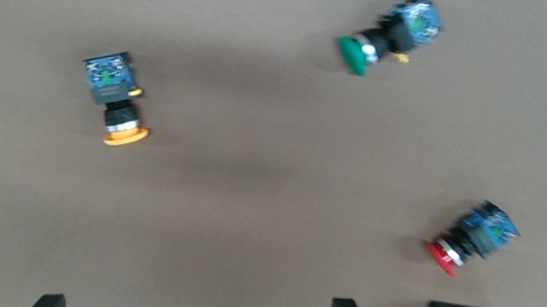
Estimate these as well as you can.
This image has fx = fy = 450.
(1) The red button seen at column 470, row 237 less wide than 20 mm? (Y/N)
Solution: N
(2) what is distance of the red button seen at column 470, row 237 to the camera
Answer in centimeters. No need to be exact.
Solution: The red button seen at column 470, row 237 has a depth from the camera of 44 cm.
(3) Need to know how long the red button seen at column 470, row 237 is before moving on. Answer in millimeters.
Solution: The true length of the red button seen at column 470, row 237, not its pixel size, is 80 mm.
